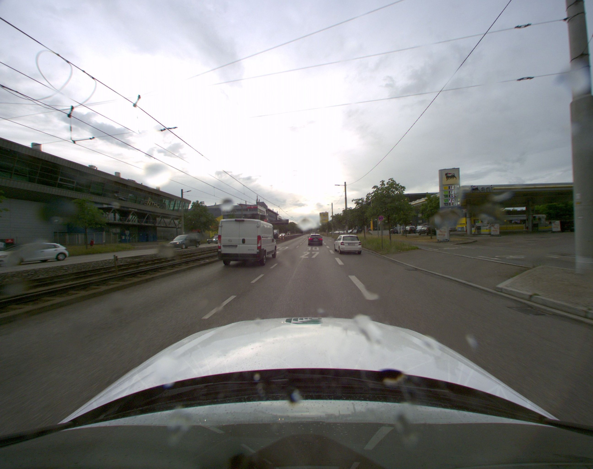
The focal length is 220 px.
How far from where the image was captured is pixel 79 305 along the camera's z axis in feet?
15.9

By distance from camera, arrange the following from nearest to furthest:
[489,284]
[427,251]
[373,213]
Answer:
[489,284] → [427,251] → [373,213]

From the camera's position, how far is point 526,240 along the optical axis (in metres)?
18.8

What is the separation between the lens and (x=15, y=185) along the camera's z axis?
33107mm

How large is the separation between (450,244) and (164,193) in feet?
247

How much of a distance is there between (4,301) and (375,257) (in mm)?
15134

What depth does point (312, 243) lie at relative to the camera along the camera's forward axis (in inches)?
1033

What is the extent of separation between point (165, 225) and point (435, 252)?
7209 cm

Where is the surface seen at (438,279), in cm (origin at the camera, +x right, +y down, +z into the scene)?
(465, 154, 748)

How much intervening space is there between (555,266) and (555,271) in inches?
44.4

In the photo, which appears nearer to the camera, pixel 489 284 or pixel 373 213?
pixel 489 284

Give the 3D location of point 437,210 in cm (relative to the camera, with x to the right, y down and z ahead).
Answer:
(1536, -250, 2486)

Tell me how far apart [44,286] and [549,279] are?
52.2ft

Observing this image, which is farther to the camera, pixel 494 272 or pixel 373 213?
pixel 373 213

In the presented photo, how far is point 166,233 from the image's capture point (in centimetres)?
7863

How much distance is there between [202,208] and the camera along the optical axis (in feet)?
175

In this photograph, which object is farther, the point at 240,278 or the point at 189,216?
the point at 189,216

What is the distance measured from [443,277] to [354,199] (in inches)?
853

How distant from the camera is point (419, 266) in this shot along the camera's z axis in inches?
407

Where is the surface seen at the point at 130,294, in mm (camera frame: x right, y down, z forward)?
(-4379, 1552, 5698)

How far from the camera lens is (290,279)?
298 inches

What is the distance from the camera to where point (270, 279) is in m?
7.78

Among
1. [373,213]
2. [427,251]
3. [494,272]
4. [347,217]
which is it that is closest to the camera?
[494,272]
